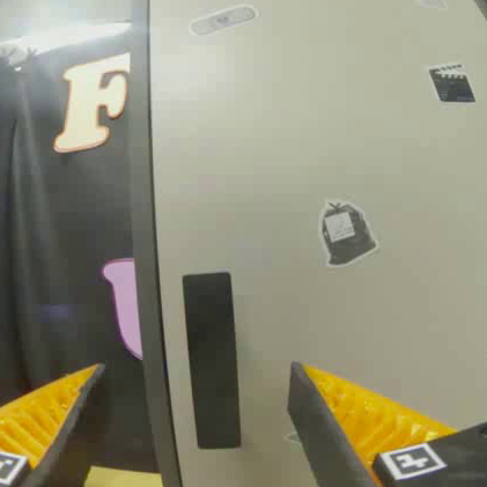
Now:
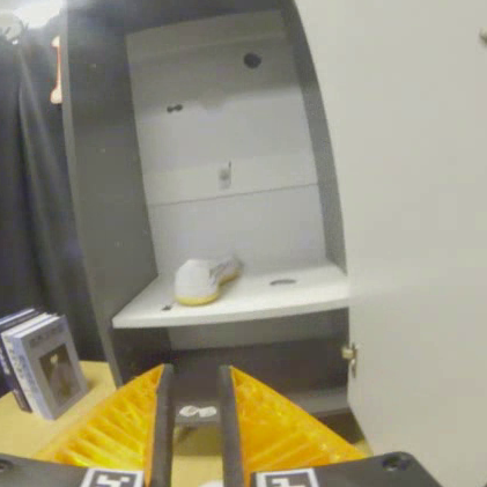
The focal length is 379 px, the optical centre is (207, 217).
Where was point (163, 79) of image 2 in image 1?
hidden
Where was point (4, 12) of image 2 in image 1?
[11, 28]
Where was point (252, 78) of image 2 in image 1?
hidden
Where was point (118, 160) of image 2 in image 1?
hidden
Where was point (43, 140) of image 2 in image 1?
[36, 187]
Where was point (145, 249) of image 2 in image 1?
hidden
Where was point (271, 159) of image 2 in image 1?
hidden
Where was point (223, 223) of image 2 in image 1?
hidden
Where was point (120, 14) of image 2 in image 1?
hidden
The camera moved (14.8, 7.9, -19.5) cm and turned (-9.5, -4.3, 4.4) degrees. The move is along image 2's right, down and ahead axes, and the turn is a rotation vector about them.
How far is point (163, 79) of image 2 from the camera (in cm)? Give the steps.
Same point in image 1: hidden, so can't triangulate
Estimated depth ≈ 73.3 cm
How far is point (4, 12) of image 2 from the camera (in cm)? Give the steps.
Same point in image 1: (11, 28)
Lens distortion: too large to triangulate
Estimated depth ≈ 113.2 cm
